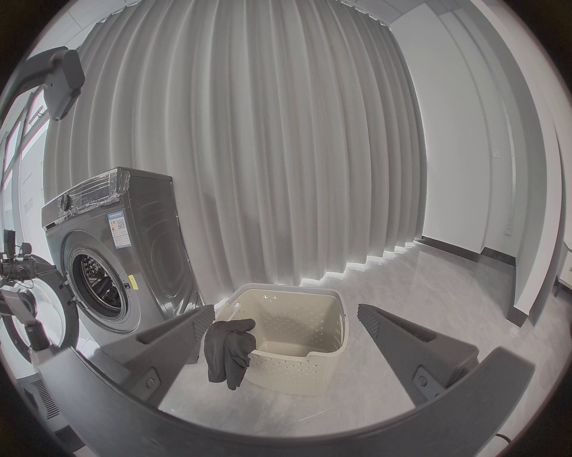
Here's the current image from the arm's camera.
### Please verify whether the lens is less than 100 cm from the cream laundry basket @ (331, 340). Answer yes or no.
yes

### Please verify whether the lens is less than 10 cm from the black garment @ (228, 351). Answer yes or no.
no

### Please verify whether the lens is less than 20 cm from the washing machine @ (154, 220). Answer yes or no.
no

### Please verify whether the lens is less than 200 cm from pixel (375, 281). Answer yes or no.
yes

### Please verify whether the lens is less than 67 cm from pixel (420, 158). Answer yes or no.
no

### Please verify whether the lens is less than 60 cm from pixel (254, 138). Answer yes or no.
no

